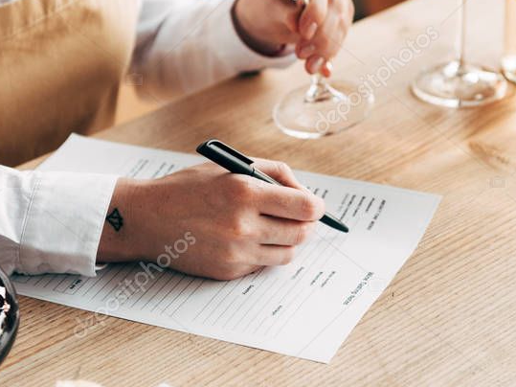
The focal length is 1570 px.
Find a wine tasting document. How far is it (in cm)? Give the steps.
Location: (260, 296)
Edge pixels: (16, 276), (398, 267)
Span in the image = √((398 − 16)² + (276 − 267)²) = 382 px
Actual span ≈ 24.6 cm
Distance = focal length × actual span / span in the image = 1570 × 24.6 / 382 = 101.1 cm
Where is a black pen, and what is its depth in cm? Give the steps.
Location: (249, 170)
Edge pixels: (204, 143), (347, 229)
Span in the image = √((347 − 204)² + (229 − 143)²) = 167 px
Actual span ≈ 11.0 cm
Distance = focal length × actual span / span in the image = 1570 × 11.0 / 167 = 103.4 cm
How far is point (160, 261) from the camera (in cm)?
102.8
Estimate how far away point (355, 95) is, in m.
1.227
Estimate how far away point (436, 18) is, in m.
1.337
